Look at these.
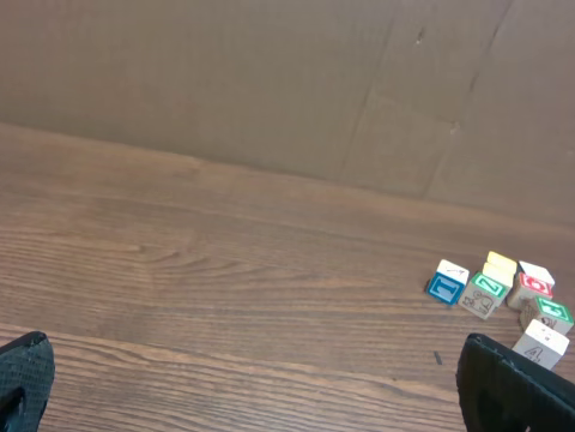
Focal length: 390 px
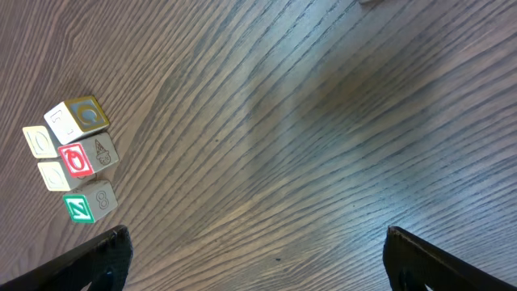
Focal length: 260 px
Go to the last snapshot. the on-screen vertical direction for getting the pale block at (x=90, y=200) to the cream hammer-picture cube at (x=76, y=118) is up
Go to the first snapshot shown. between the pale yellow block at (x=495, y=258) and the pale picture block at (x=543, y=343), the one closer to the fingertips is the pale picture block.
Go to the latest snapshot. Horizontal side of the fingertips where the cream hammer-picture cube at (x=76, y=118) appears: left
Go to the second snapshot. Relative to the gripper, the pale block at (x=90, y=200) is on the left.
